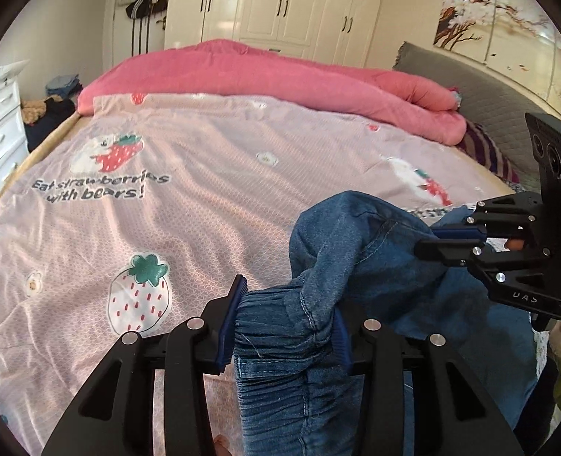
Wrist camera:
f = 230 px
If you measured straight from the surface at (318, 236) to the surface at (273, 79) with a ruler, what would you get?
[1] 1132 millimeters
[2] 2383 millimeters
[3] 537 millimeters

[3] 537 millimeters

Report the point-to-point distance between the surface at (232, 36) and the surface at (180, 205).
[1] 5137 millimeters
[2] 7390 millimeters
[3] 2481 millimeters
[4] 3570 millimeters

[3] 2481 millimeters

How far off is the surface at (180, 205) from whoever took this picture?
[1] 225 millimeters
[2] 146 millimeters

[1] 225 millimeters

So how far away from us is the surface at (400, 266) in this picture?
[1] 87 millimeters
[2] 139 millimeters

[2] 139 millimeters

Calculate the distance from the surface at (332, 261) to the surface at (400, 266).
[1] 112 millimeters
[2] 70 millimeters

[2] 70 millimeters

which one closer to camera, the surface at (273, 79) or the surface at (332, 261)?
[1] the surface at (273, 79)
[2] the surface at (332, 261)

[2] the surface at (332, 261)

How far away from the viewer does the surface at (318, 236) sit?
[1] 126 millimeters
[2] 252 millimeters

[1] 126 millimeters

